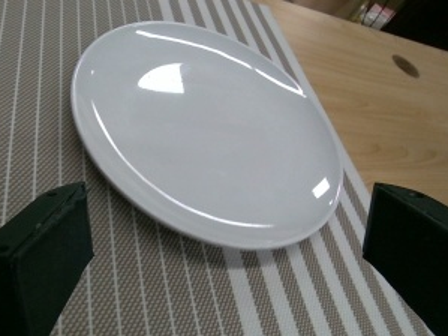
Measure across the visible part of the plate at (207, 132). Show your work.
True size ≈ 19.3 cm
Edges: (75, 70), (336, 200)
Size in pixels = sqrt((336 - 75)^2 + (200 - 70)^2) = 292 px
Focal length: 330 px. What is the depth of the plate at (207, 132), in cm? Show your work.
Distance = focal length * true size / size in pixels = 330 * 19.3 / 292 = 21.8 cm
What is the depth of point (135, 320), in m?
0.153
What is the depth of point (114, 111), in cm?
20.9
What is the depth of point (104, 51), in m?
0.223
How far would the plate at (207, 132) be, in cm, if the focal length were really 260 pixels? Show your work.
Distance = focal length * true size / size in pixels = 260 * 19.3 / 292 = 17.2 cm
